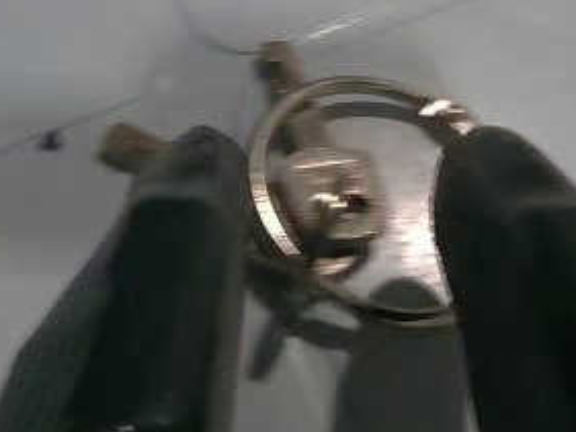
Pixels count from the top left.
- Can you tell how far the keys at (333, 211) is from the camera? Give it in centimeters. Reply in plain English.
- The keys at (333, 211) sits 11.8 cm from the camera.
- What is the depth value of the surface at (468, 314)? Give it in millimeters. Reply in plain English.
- Looking through the camera, the surface at (468, 314) is about 90 mm away.
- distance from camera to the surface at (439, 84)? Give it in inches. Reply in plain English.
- The distance from the camera to the surface at (439, 84) is 5.2 in.
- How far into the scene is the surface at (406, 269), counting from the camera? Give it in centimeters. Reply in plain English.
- The camera sees the surface at (406, 269) at a depth of 11.8 cm.
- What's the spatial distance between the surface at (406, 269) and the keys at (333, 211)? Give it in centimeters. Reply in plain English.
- The surface at (406, 269) and the keys at (333, 211) sit about 1.3 cm from each other.
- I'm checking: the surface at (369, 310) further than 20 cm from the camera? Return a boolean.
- False
